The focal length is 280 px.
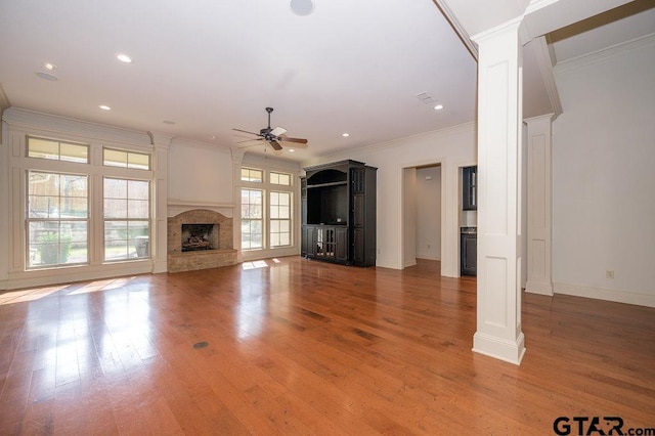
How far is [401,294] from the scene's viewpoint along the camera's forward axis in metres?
4.45

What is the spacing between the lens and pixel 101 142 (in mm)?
5688

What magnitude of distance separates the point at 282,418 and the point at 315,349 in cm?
91

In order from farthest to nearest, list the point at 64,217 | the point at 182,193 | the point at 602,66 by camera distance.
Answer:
the point at 182,193 → the point at 64,217 → the point at 602,66

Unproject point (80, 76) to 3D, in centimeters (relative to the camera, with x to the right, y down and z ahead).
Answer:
(-325, -187, 367)

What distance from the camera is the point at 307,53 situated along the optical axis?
3.17 metres

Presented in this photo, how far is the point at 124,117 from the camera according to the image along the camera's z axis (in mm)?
5184

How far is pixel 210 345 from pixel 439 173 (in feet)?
23.6

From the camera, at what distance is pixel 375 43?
2975 millimetres

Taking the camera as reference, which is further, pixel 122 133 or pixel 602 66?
pixel 122 133

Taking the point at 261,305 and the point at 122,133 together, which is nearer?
the point at 261,305

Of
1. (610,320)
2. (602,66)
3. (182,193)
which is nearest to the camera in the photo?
(610,320)

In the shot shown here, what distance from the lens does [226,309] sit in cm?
374

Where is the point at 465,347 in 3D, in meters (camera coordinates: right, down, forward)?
(1.29, 1.22, 2.62)

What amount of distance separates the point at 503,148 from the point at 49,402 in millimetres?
3886

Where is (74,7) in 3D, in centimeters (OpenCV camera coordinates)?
(-226, -187, 249)

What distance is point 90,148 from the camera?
559 cm

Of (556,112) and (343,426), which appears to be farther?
(556,112)

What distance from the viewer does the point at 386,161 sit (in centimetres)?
700

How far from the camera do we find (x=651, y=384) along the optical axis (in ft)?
6.68

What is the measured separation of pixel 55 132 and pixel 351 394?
6.83 meters

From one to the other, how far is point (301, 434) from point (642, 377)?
2.61 meters

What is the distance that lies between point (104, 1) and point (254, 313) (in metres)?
3.45
